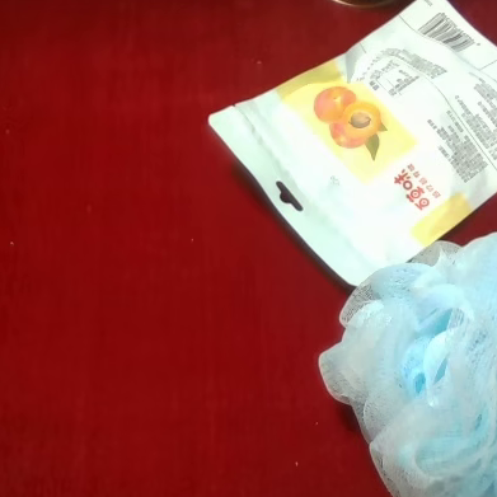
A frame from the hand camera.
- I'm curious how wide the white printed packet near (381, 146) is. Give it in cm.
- I'd estimate 12.7 cm.
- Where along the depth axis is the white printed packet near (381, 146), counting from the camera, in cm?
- Maybe 45.1 cm.
